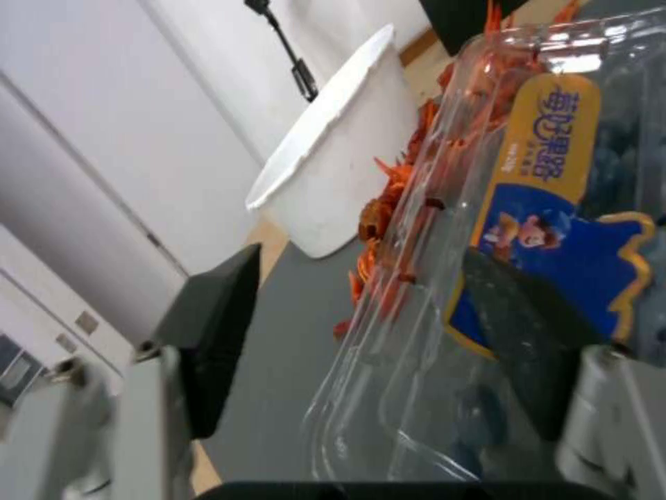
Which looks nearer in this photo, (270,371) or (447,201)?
(447,201)

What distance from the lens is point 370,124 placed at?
317 mm

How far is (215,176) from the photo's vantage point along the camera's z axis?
117.8 centimetres

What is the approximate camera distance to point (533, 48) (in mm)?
272

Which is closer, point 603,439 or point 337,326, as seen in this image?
point 603,439

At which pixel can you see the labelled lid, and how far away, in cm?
(549, 229), 14.9 cm

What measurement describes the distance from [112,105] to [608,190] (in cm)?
122.7

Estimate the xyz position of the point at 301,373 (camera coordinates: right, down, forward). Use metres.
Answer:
(-0.028, 0.081, 0.292)

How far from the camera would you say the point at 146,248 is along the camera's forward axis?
3.512 ft

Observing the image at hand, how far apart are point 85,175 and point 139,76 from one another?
28.3 cm

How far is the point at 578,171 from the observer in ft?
0.51

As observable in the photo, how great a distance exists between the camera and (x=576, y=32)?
26.3 centimetres

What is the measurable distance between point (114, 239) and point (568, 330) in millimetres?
1198

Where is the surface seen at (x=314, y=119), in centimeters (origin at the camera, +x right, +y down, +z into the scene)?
(-3.0, -14.9, 51.1)

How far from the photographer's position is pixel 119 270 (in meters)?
1.04

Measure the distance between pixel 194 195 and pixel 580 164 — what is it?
115.3cm

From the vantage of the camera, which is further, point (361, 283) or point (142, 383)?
point (361, 283)

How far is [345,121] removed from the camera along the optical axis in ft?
1.00
